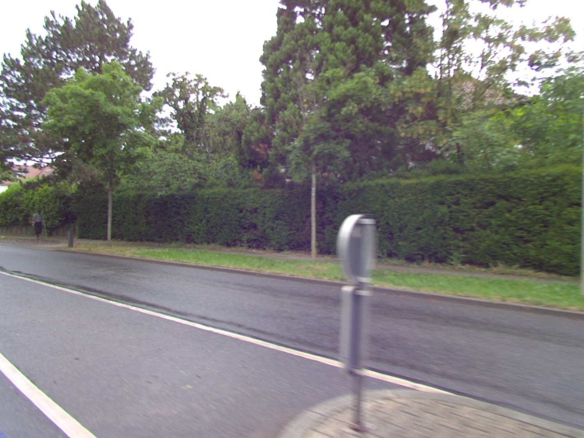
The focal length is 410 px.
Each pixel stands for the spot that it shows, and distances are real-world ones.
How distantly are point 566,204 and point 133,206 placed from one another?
17.0 metres

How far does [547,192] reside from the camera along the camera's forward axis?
889 centimetres

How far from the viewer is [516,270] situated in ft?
29.9

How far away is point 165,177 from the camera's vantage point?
15190mm

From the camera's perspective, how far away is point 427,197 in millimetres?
10551

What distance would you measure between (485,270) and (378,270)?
249 cm

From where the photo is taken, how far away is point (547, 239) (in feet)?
29.4

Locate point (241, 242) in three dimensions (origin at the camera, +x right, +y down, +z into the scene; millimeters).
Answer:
(-1898, 838, 15385)

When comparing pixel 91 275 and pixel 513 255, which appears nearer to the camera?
pixel 513 255

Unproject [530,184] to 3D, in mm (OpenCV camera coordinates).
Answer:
(5306, -754, 9089)

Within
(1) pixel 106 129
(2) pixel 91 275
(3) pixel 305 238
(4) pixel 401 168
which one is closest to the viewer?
(2) pixel 91 275

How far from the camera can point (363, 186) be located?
11.7 m

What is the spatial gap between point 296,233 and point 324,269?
4041mm

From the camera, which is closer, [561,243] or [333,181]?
[561,243]

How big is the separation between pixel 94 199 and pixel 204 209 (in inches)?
347

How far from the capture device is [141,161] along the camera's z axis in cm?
1469

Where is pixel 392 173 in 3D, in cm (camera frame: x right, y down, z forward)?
(298, -130, 1218)

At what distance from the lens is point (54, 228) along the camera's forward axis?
85.9ft

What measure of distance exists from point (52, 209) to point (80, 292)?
1409 centimetres

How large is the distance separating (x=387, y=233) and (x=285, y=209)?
373 centimetres

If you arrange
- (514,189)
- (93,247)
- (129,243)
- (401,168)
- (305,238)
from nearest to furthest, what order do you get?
1. (514,189)
2. (401,168)
3. (305,238)
4. (93,247)
5. (129,243)

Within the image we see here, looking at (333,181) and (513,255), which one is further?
(333,181)

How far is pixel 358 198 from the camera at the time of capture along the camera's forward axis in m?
11.8
